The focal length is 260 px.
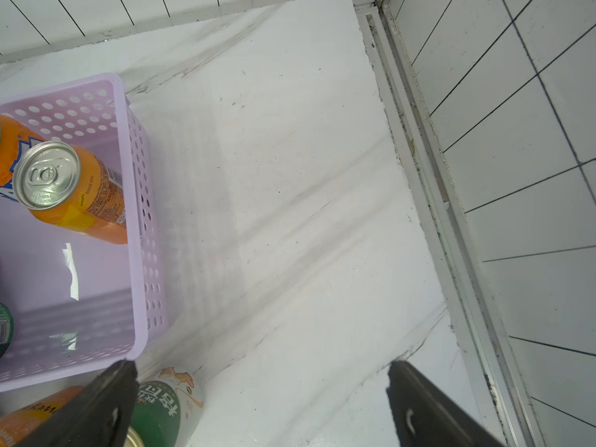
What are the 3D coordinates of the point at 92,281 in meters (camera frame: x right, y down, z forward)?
(-0.233, 0.061, 0.267)

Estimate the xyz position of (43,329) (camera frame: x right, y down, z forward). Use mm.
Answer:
(-281, 109, 252)

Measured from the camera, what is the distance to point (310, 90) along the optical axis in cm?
34.5

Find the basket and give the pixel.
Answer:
(141, 194)

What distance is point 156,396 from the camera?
185mm

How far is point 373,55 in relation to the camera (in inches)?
14.59

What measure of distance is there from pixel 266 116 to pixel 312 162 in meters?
0.082

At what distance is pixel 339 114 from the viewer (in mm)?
341

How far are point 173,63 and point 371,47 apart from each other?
0.888ft

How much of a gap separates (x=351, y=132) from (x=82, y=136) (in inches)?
13.02

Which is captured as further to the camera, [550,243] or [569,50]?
[550,243]

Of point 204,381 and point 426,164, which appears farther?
point 426,164

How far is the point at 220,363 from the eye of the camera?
10.38 inches

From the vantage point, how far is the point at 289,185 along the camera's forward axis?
314 mm

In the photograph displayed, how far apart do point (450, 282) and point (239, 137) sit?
0.961 feet

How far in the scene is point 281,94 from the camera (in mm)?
340

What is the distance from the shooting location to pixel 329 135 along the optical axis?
1.092 feet

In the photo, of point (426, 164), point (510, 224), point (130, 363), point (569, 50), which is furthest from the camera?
point (426, 164)
